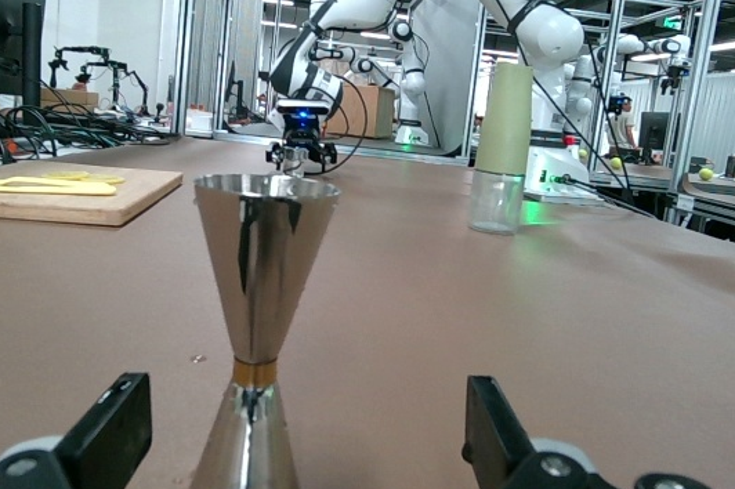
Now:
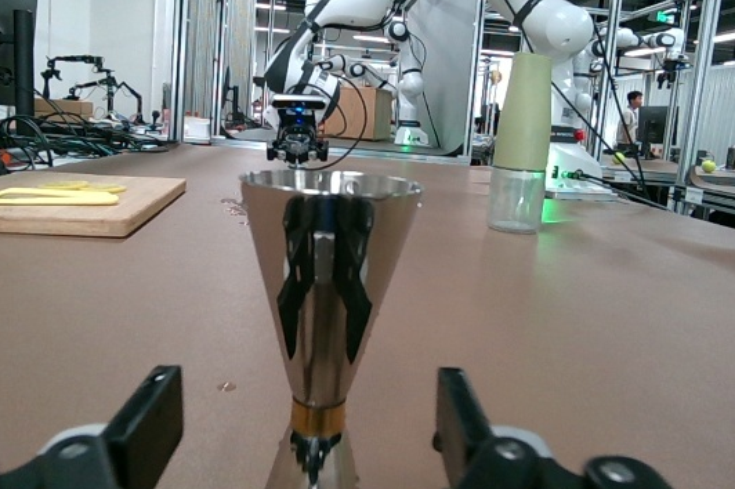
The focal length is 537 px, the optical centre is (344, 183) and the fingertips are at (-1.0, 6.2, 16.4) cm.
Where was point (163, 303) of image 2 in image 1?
[150, 286]
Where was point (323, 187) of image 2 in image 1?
[265, 190]
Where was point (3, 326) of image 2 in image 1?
[5, 302]
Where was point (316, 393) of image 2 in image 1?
[254, 354]
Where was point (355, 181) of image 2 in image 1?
[291, 185]
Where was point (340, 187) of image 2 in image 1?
[278, 190]
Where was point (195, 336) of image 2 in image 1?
[176, 315]
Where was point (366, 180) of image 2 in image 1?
[299, 184]
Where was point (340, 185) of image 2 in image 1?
[278, 189]
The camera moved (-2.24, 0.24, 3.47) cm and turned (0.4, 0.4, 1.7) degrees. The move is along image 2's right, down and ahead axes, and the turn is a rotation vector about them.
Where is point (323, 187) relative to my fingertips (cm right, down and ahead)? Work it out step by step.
In image 1: (265, 190)
Lens distortion: small
With the camera's turn undone = (265, 190) rotated by (-0.4, -0.4, -1.7) degrees = (261, 196)
Shift in x = 261 - 323 = -62 px
Pixels from centre = 261 - 344 = -83 px
Depth = (focal length × move right - pixels from centre × move ahead) / shift = (537 × (-2.24) - (-83) × 3.47) / (-62) = (-1202.88 - (-288.01)) / (-62) = -914.87 / (-62) = 14.8 cm
Right of the camera = (x - centre x) × depth / focal length = (323 - 344) × 14.8 / 537 = -0.6 cm
Down from the camera = (y - centre y) × depth / focal length = (187 - 183) × 14.8 / 537 = 0.1 cm
From the fingertips = (right, down, depth) - fingertips = (-0.6, 0.1, 14.8) - (-1.0, 6.2, 16.4) = (0.4, -6.1, -1.6) cm
Between the fingers? no
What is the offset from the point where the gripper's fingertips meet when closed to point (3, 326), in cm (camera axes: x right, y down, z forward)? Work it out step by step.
In image 1: (5, 302)
Lens distortion: small, but there's too little parallax to triangulate reliably
Depth by eye ≈ 29.9 cm
Right of the camera ≈ -19.2 cm
Down from the camera ≈ 8.1 cm
From the fingertips = (right, down, depth) - fingertips = (-19.2, 8.1, 29.9) - (-1.0, 6.2, 16.4) = (-18.2, 1.9, 13.5) cm
Between the fingers? no
